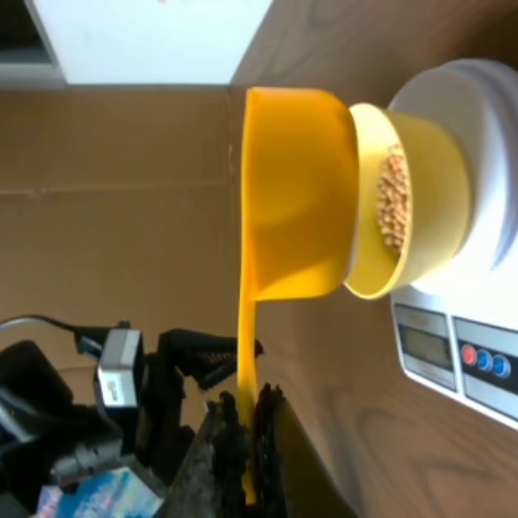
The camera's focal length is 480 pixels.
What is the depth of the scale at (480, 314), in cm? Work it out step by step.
Physical size ≈ 21.2 cm
Edges: (464, 61), (486, 413)
Apparent size = √((486 - 464)² + (413 - 61)²) = 353 px
Depth = focal length · physical size / apparent size = 480 · 21.2 / 353 = 28.8 cm
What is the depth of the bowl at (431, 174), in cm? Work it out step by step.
Physical size ≈ 9.2 cm
Edges: (406, 284), (412, 117)
Apparent size = √((412 - 406)² + (284 - 117)²) = 167 px
Depth = focal length · physical size / apparent size = 480 · 9.2 / 167 = 26.4 cm
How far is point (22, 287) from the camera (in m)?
0.997
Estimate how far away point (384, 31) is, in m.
0.407
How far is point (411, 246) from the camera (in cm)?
24.7
